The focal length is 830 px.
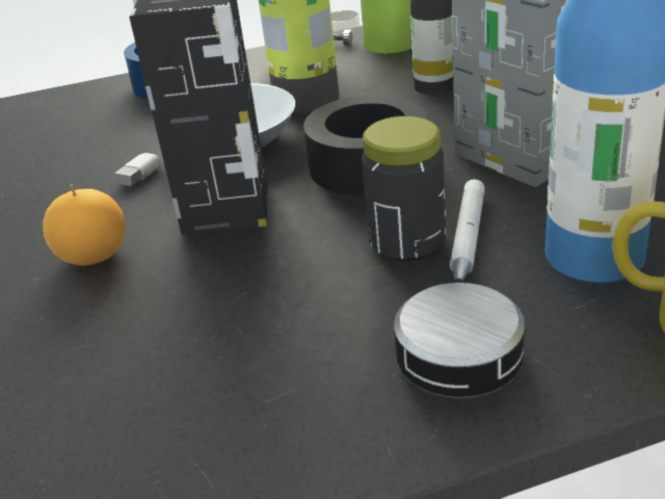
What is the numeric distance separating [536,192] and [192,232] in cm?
30.5

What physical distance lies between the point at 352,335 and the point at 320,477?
129 millimetres

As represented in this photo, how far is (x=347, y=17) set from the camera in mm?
2133

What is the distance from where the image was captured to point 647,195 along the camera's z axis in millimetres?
581

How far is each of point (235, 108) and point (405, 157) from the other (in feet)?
0.493

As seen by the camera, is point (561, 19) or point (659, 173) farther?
point (659, 173)

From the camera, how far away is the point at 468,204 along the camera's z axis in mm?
690

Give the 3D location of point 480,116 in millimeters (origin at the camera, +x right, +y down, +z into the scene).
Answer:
(135, -121, 751)

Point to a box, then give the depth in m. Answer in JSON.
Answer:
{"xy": [203, 111], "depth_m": 0.663}

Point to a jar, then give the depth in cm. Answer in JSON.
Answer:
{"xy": [404, 187], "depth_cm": 61.7}

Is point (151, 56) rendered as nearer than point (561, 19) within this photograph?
No

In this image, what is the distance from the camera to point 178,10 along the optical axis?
619 millimetres

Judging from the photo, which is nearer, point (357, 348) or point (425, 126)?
point (357, 348)

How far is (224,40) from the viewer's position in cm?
63.2

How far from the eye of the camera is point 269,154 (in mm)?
841

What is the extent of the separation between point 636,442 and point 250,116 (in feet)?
1.285

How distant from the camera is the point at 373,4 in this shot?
3.331ft

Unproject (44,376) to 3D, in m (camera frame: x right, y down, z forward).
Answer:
(-0.203, 0.089, 0.587)

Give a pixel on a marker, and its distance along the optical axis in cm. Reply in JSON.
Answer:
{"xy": [467, 230], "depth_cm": 65.7}

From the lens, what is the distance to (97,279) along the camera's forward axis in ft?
2.242
